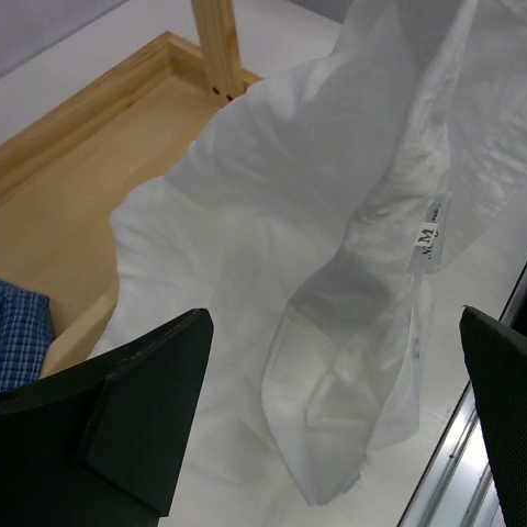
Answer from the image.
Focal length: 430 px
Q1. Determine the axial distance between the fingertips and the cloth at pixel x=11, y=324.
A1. 9.9 centimetres

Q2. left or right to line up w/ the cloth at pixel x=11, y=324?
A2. left

